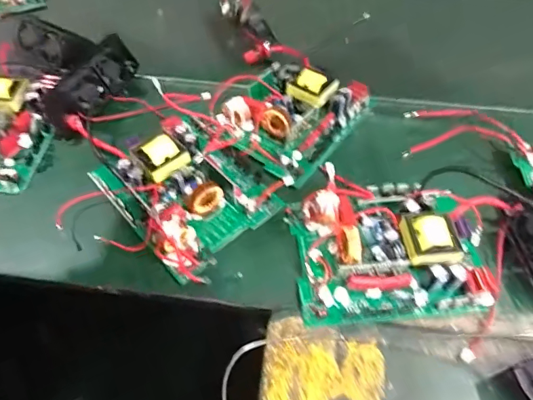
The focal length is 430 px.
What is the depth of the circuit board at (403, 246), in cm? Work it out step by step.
Endpoints: (297, 285), (496, 286)
True size ≈ 17.8 cm
Size in pixels = √((496 - 297)² + (286 - 285)²) = 199 px
Depth = focal length × true size / size in pixels = 430 × 17.8 / 199 = 38.5 cm
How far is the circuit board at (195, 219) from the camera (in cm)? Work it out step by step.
Endpoints: (100, 167), (198, 281)
True size ≈ 15.0 cm
Size in pixels = √((198 - 100)² + (281 - 167)²) = 150 px
Depth = focal length × true size / size in pixels = 430 × 15.0 / 150 = 43.0 cm
